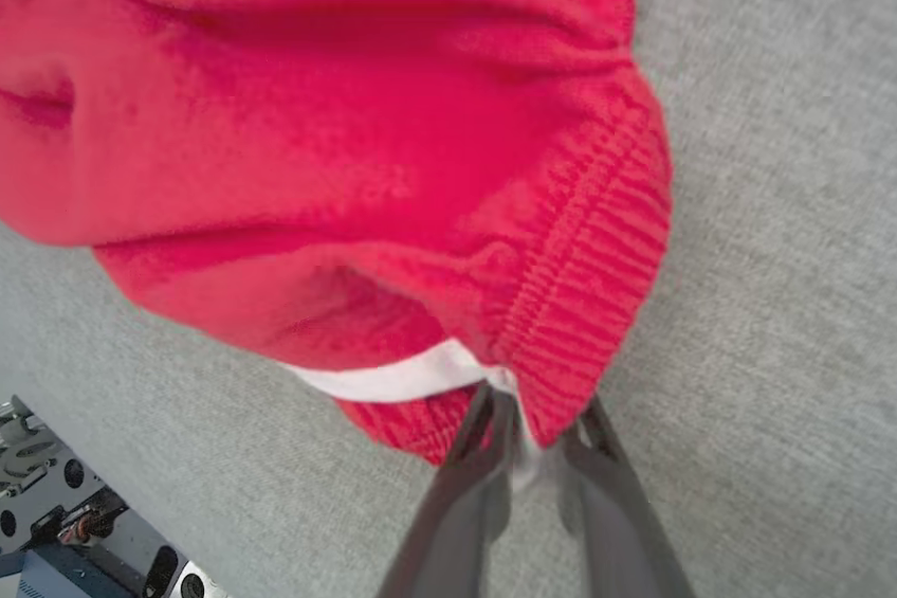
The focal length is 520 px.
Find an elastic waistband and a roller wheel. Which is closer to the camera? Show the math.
Elastic waistband: at (598, 257), depth: about 9.2 cm
Roller wheel: at (5, 450), depth: about 35.5 cm
Depths: 9.2 < 35.5
Closer to the camera: elastic waistband
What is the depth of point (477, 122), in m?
0.107
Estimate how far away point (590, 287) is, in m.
0.092
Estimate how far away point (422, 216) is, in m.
0.107
